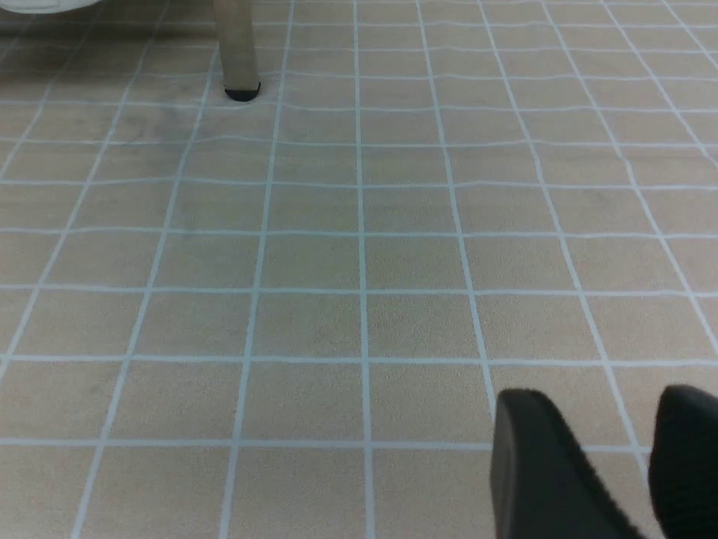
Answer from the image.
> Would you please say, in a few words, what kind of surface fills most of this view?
Beige tiled floor with pale grout
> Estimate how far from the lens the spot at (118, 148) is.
about 38.3cm
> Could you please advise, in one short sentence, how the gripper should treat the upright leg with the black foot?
Steer around it without bumping or pulling it, as it seems to support something above.
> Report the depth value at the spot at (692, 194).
about 36.7cm
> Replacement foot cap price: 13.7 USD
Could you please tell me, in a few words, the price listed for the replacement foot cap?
13.7 USD
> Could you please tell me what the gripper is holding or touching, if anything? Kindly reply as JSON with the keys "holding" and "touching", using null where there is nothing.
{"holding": null, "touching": null}
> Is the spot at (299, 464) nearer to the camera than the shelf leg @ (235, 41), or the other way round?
the spot at (299, 464)
